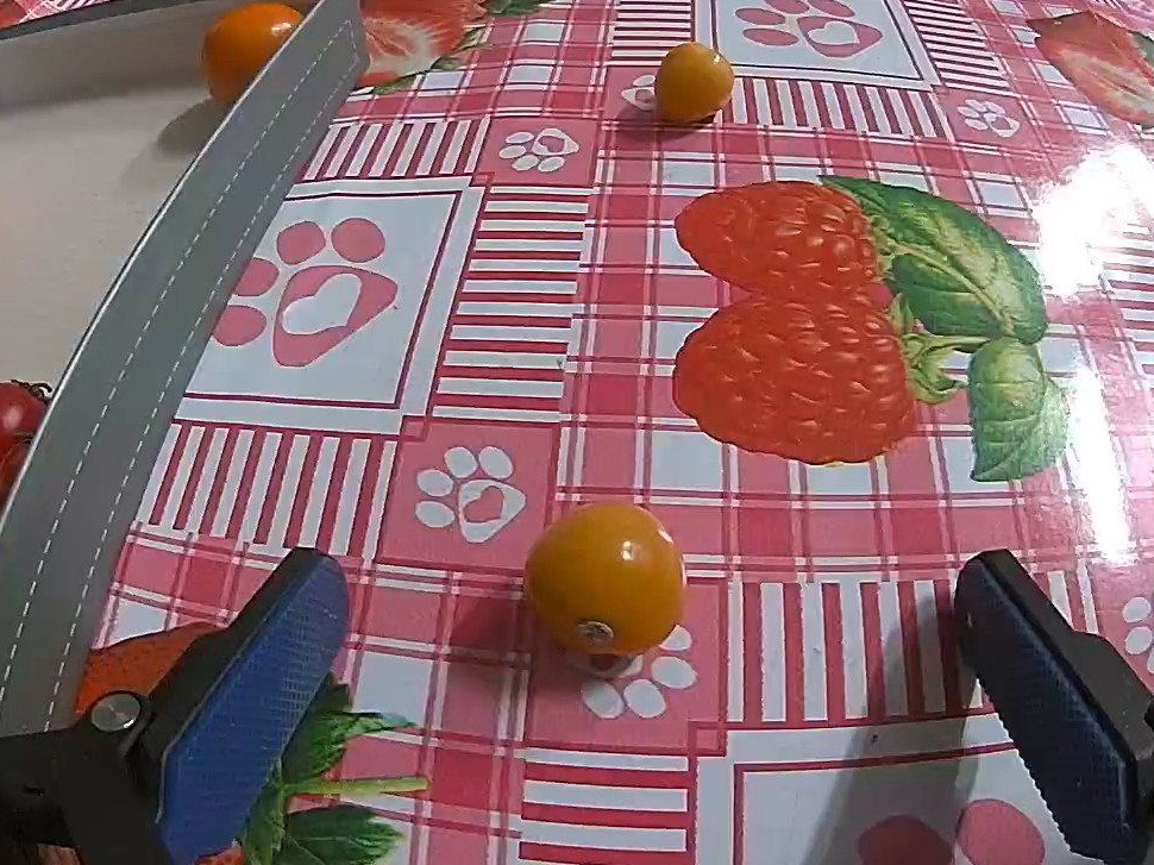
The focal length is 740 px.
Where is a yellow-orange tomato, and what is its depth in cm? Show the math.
Position in the image: (603, 577)
Opposite edges: (544, 629), (672, 538)
Span in pixels = sqrt((672 - 544)**2 + (629 - 538)**2) = 157 px
True span ~ 2.2 cm
Distance = focal length * true span / span in pixels = 740 * 2.2 / 157 = 10.4 cm
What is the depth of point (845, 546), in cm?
11.9
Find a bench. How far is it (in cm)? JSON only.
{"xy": [880, 33], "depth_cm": 22.4}
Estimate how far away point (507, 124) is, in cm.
19.0
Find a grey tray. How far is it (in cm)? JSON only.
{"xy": [168, 355], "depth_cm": 12.9}
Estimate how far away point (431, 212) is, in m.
0.169
